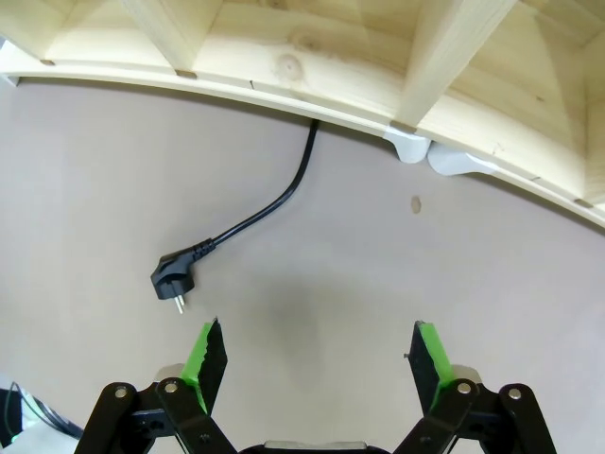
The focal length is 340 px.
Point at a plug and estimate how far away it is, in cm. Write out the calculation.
Position in the image: (171, 276)
Endpoints: (160, 258), (192, 274)
Apparent span = sqrt((192 - 160)^2 + (274 - 258)^2) = 36 px
True span ≈ 3.1 cm
Depth = focal length * true span / apparent span = 340 * 3.1 / 36 = 29.3 cm
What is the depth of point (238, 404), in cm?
30.3
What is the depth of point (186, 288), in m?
0.286
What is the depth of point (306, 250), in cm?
30.8
